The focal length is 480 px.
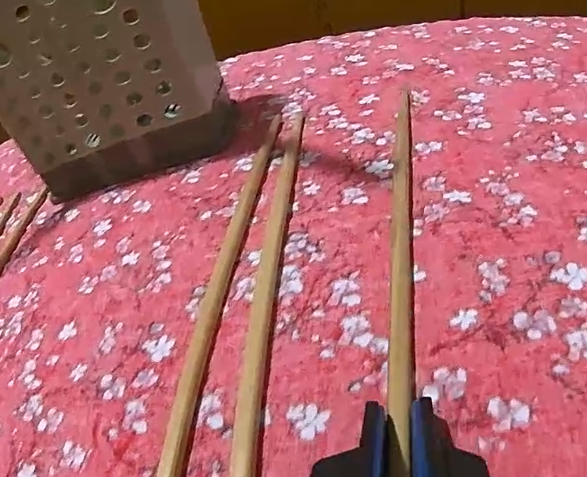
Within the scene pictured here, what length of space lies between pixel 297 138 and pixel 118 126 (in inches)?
4.00

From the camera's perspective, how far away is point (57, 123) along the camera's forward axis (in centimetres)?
25.3

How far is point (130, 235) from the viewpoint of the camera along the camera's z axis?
23.2 cm

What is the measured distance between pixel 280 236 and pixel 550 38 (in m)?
0.238

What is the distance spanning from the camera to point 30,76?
22.9 centimetres

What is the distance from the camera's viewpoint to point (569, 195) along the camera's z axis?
16.8cm

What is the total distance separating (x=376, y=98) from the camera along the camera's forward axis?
0.261 metres

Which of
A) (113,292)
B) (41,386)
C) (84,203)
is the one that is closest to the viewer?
(41,386)

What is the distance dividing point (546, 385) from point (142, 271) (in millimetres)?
168

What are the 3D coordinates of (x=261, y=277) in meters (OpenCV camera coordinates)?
(-0.012, 0.014, 0.182)

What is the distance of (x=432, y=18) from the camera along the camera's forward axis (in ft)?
4.164

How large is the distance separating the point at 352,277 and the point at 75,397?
0.118 m

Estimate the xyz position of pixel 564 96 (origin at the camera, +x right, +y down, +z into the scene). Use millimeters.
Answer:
(140, -81, 222)

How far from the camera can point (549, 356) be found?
0.406 ft

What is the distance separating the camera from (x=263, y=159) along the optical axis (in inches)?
9.37

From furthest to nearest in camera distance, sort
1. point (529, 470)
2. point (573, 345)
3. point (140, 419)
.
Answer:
point (140, 419)
point (573, 345)
point (529, 470)

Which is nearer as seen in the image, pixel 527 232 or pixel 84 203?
pixel 527 232

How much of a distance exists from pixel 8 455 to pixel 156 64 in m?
0.192

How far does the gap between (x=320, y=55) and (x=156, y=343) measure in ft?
0.774

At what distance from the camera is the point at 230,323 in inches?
6.72

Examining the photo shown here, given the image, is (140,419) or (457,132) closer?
(140,419)

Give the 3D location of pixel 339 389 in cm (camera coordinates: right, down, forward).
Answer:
(1.3, 4.5, 13.9)
